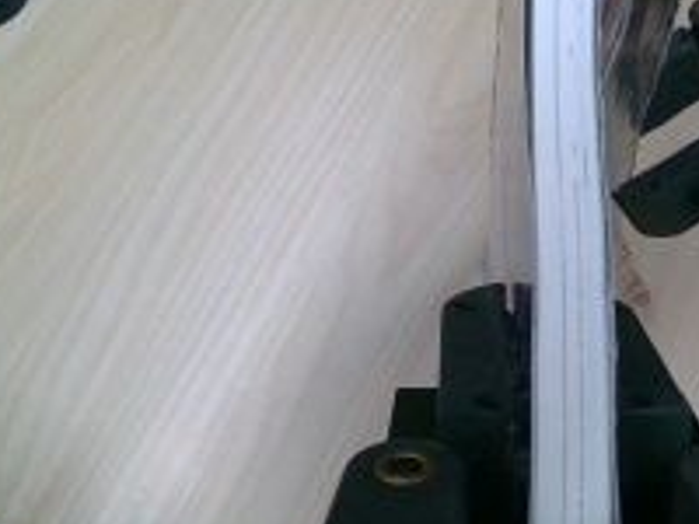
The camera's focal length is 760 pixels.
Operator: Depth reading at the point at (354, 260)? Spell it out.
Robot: thirty-five centimetres
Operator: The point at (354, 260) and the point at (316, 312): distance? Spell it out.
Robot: three centimetres
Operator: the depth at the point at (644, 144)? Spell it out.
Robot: thirty-five centimetres
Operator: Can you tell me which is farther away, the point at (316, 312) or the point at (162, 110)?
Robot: the point at (162, 110)
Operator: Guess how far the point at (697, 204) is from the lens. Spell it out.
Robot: nineteen centimetres
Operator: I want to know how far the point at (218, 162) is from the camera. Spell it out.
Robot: thirty-eight centimetres
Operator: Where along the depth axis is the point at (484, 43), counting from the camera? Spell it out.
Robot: thirty-eight centimetres
